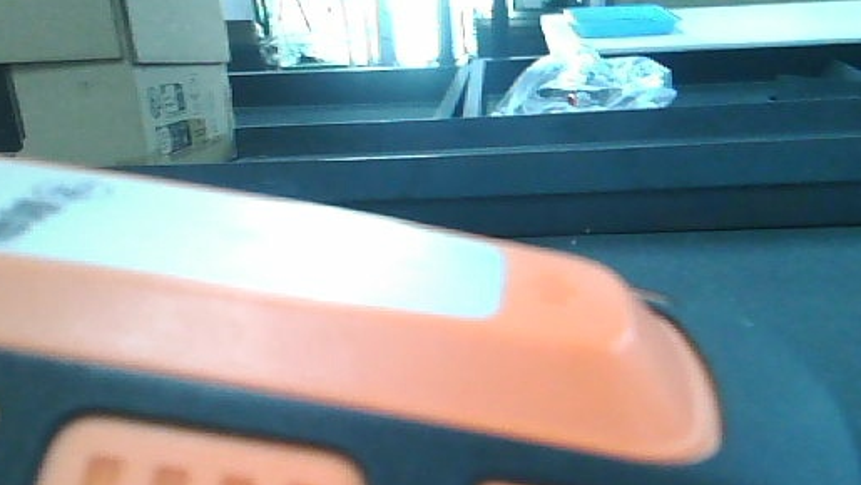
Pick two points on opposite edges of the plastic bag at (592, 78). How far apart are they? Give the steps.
Real size: about 26.9 cm
Edge pixels: (515, 82), (671, 75)
Size in the image = sqrt((671 - 515)^2 + (82 - 75)^2) = 156 px
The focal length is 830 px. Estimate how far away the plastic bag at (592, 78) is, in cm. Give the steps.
Depth = focal length * real size / size in the image = 830 * 26.9 / 156 = 143.1 cm
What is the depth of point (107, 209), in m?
0.09
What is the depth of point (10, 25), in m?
0.72
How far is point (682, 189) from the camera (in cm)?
72.9
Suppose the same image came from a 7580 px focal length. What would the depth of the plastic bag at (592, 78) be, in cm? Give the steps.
Depth = focal length * real size / size in the image = 7580 * 26.9 / 156 = 1307.1 cm
